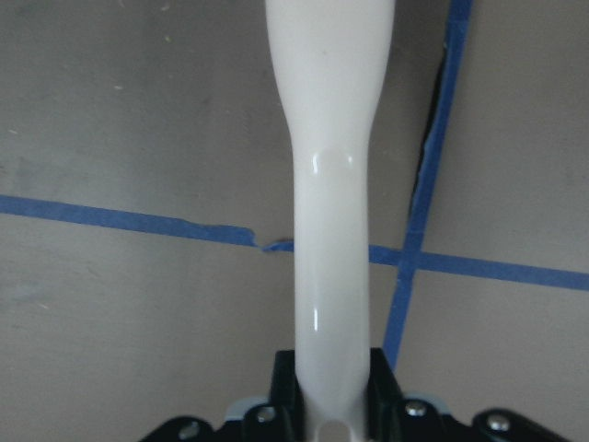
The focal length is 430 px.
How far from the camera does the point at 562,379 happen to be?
24.7 cm

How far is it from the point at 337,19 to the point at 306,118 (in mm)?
29

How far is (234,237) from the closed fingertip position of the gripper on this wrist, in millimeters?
94

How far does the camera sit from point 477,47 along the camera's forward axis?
0.198 meters

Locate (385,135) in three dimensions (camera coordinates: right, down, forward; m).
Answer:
(0.044, -0.043, 0.210)

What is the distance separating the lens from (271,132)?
21.1 centimetres

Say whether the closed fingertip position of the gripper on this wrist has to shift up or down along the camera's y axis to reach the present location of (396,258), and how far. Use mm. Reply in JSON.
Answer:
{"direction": "up", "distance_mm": 39}

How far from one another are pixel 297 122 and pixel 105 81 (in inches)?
4.93

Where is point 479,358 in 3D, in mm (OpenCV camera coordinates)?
(105, 78, 244)

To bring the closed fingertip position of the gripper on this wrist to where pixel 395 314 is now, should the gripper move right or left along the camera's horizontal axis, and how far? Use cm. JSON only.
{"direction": "right", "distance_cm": 4.3}

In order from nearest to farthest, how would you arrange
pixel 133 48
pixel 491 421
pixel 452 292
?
pixel 491 421
pixel 133 48
pixel 452 292

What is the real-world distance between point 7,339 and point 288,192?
184 mm

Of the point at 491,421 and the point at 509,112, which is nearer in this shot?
the point at 491,421

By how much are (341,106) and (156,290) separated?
159mm

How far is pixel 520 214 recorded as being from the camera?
0.723ft

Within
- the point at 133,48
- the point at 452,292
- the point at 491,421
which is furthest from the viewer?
the point at 452,292

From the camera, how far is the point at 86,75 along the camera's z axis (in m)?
0.205

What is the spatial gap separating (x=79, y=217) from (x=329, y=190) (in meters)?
0.157

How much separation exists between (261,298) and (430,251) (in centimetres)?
9.4

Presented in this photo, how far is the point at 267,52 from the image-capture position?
0.201 metres

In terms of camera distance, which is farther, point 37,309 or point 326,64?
point 37,309

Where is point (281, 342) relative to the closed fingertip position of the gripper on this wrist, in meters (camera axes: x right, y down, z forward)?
(-0.021, 0.010, 0.083)

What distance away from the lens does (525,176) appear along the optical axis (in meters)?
0.215

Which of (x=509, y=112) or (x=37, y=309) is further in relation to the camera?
(x=37, y=309)

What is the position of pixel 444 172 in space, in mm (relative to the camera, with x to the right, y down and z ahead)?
(75, -25, 215)

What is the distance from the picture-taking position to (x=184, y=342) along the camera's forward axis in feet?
0.800

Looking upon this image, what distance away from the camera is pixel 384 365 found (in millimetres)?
142
